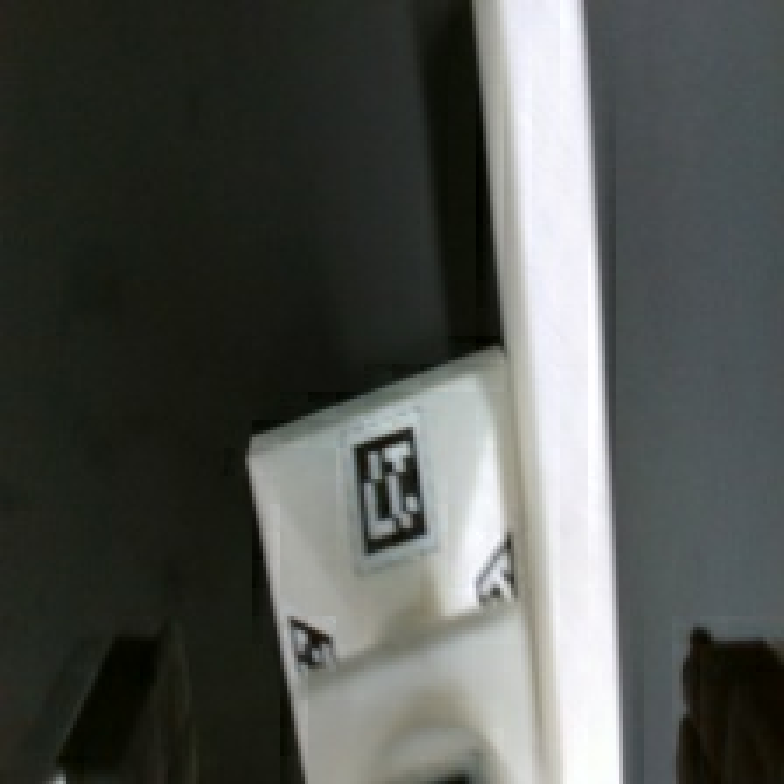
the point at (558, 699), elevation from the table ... 0.03 m
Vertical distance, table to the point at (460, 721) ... 0.07 m
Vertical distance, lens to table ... 0.17 m
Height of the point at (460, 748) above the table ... 0.07 m
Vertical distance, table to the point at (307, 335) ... 0.00 m
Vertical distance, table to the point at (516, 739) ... 0.06 m
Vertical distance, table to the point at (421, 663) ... 0.06 m
